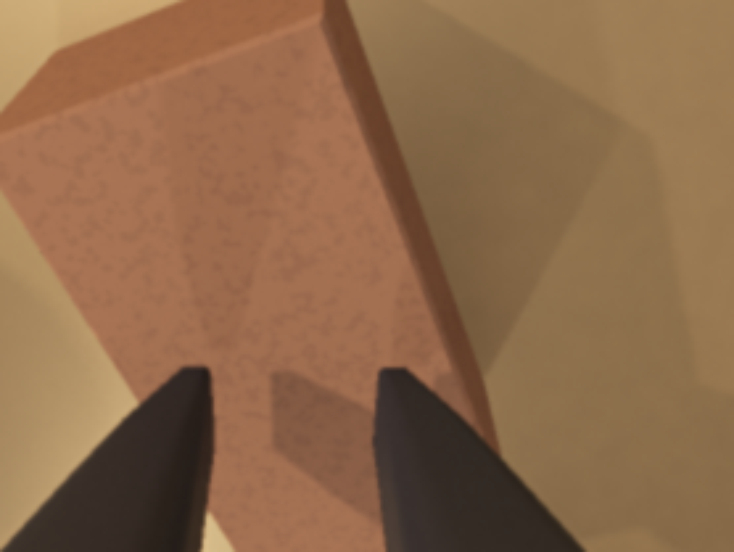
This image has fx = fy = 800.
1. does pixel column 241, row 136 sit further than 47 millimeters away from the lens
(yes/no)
yes
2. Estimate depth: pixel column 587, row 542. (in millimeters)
207
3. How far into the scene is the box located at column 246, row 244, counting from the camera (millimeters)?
108
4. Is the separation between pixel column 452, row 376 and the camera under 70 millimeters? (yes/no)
no
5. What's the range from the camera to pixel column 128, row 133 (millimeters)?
98
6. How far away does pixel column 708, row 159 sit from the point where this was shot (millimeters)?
148
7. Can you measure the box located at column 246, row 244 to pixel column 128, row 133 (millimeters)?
22
